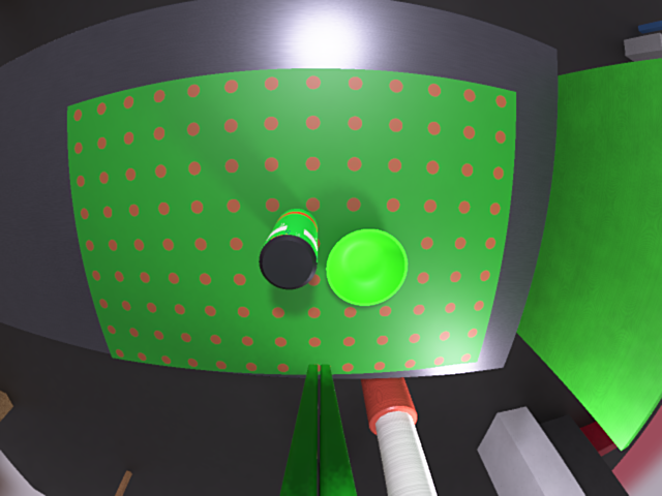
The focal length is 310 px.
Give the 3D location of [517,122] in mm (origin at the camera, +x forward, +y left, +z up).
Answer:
(364, -268, 181)

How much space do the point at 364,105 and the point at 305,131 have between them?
0.264 feet

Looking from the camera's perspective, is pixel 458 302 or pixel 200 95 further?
pixel 458 302

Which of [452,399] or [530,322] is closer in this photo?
[530,322]

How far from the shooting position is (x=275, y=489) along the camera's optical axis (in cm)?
161.2

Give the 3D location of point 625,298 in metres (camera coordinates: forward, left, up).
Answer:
(0.329, -0.467, -0.080)

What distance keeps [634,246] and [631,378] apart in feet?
0.680

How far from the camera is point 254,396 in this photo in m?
1.321

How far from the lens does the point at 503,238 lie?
0.415 m

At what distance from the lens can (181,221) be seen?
389 mm

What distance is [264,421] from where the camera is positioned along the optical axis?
54.24 inches

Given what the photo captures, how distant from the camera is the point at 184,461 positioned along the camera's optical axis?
59.52 inches

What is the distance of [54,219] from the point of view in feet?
1.229

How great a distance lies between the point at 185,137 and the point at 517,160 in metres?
0.461

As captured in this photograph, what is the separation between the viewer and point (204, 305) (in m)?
0.428

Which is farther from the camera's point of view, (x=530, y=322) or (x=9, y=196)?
(x=530, y=322)

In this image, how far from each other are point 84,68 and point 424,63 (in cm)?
49.8
